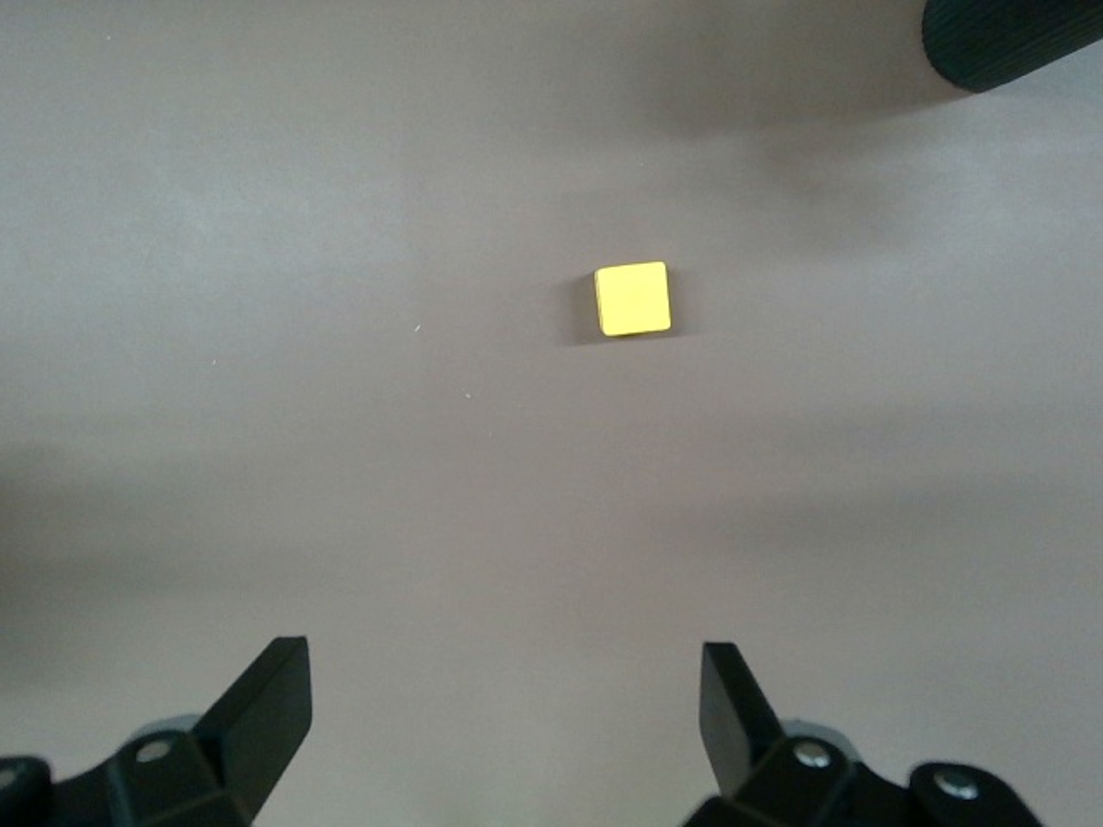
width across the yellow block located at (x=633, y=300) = 50 millimeters
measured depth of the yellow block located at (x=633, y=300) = 485 millimeters
